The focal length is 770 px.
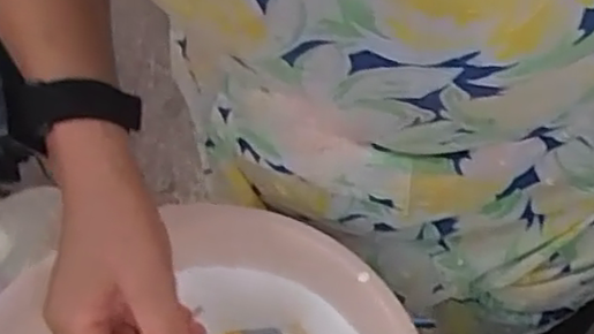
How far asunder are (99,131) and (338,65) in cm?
16.2

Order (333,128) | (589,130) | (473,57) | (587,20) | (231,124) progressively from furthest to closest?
1. (231,124)
2. (589,130)
3. (333,128)
4. (473,57)
5. (587,20)

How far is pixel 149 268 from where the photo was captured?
406mm

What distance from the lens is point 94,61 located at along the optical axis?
438mm

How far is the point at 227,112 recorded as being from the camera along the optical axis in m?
0.522

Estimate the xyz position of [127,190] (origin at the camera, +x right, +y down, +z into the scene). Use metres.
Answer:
(-0.088, 0.013, 0.411)

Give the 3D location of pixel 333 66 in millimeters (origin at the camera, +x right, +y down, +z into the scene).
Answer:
(15, -40, 312)

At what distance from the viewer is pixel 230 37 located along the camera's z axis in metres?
0.326

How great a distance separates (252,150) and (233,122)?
2.2 centimetres

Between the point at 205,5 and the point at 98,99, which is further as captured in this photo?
the point at 98,99

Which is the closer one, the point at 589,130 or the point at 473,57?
the point at 473,57

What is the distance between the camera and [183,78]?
1.974 feet

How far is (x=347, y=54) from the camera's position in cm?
30.3

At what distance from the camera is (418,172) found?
0.461 meters

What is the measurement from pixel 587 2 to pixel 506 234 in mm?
351

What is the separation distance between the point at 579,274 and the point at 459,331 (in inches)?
6.61

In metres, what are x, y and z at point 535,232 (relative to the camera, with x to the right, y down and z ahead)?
(0.176, 0.048, 0.555)

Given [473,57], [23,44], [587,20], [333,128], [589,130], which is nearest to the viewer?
[587,20]

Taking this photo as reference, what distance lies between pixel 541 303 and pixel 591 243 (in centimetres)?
8.4

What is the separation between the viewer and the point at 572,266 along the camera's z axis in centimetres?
57.6

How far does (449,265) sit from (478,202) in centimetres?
10.8

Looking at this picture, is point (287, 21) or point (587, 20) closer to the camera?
point (587, 20)

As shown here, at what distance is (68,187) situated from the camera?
420mm
